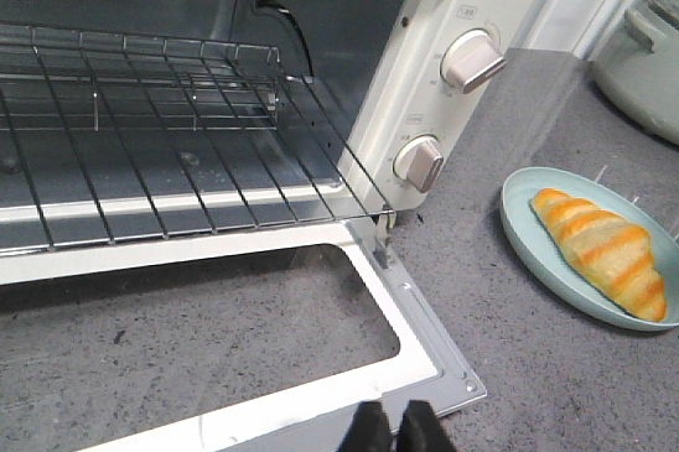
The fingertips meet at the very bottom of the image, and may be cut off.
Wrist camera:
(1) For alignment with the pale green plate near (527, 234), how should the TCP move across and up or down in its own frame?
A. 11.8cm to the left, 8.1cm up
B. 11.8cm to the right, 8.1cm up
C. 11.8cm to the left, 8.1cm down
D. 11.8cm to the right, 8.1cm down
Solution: D.
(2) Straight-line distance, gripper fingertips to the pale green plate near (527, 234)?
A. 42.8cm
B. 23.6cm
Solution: A.
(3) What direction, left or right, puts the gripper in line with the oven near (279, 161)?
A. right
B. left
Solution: B.
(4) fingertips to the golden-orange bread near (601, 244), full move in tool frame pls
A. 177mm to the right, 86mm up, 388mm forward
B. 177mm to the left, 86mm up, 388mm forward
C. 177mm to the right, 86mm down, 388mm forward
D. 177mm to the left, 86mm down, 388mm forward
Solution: C.
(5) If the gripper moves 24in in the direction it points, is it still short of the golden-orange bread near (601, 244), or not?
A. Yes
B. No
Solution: B.
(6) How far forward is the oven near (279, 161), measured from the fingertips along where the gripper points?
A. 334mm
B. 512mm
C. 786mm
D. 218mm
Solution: A.
